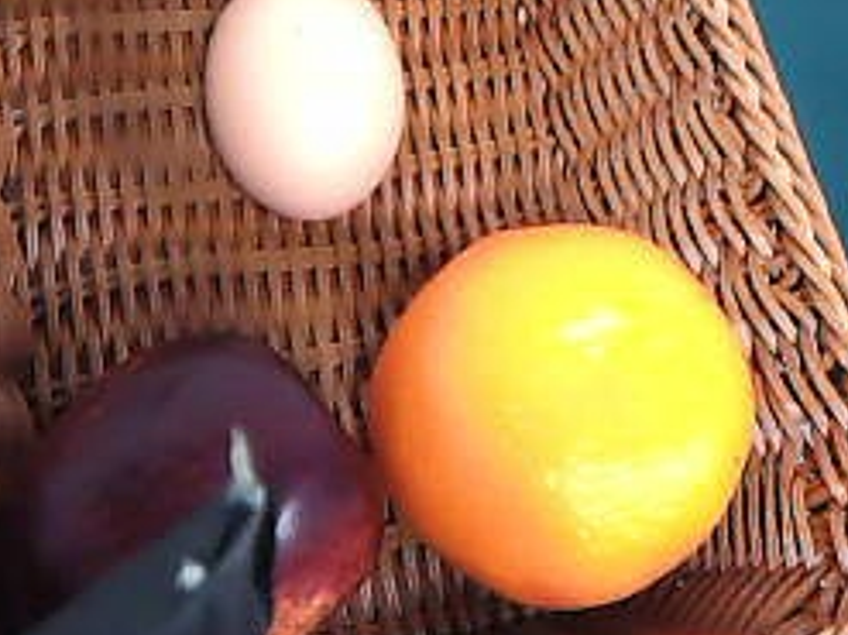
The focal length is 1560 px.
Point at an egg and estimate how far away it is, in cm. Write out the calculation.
Pixel: (307, 60)
Endpoints: (207, 92), (403, 92)
Span in the image = 403 - 207 = 196 px
True span: about 4.2 cm
Distance = focal length * true span / span in the image = 1560 * 4.2 / 196 = 33.4 cm
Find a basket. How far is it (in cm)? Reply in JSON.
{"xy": [22, 207], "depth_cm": 34.2}
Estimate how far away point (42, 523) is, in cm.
26.5
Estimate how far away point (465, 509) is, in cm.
29.4
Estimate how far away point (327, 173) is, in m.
0.335
